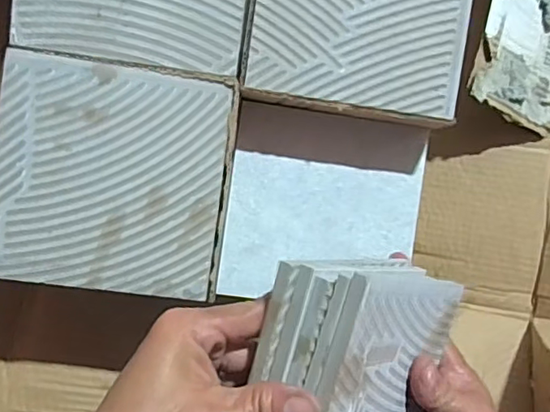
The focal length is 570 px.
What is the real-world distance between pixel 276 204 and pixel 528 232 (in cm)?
24.7

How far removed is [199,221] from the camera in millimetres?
381

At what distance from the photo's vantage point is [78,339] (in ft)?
1.650

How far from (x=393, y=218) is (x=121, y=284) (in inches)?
8.22

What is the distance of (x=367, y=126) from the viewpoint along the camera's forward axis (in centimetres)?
44.0

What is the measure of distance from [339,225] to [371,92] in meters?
0.106

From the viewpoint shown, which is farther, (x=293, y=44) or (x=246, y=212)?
(x=246, y=212)

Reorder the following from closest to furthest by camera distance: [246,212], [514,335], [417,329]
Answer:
[417,329] → [246,212] → [514,335]

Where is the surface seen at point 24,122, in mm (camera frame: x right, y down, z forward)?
(-162, -54, 367)

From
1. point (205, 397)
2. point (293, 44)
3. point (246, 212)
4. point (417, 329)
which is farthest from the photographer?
point (246, 212)

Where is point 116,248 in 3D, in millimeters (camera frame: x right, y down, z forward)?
(-105, 28, 376)

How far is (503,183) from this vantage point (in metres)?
0.524

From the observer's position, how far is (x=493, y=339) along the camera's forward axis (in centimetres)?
51.5

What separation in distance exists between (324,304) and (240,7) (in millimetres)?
211

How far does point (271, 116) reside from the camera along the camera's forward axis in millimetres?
429

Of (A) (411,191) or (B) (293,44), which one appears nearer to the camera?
(B) (293,44)

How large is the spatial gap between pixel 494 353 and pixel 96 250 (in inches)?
14.05

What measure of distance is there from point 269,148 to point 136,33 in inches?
4.99

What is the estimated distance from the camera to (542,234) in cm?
51.4

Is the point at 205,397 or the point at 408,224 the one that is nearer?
the point at 205,397

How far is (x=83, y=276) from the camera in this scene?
14.68 inches

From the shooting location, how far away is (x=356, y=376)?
28.9cm

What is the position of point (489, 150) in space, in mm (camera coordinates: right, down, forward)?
(199, -52, 525)
